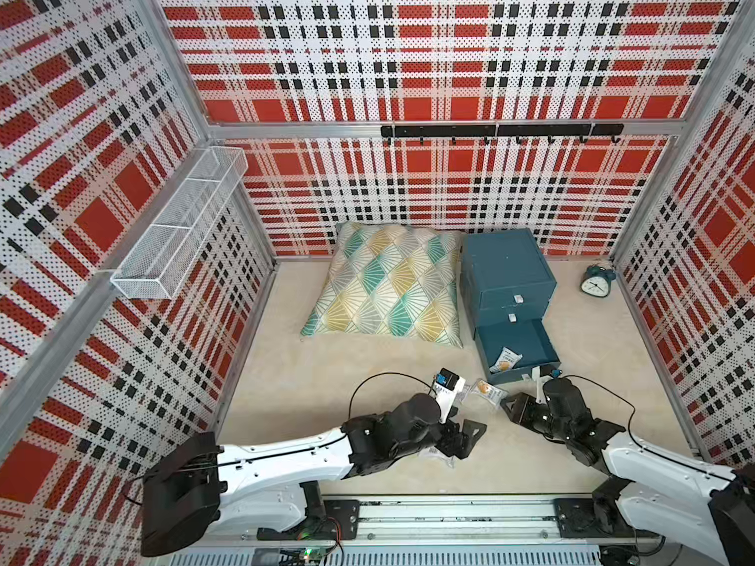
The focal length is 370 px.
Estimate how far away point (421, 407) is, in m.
0.584
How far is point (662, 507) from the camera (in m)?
0.563
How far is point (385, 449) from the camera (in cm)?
59.7
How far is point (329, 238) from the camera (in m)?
1.250
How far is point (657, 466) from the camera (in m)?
0.528
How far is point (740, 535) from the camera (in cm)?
41.2
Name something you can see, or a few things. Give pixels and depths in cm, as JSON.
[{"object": "aluminium base rail", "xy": [507, 538], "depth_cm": 73.2}, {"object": "teal alarm clock", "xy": [597, 280], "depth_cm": 109.8}, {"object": "patterned green yellow pillow", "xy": [386, 280], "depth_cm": 96.2}]
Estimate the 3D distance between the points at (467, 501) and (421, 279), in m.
0.531
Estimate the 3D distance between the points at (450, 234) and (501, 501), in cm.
72.6
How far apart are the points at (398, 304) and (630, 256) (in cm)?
81.9
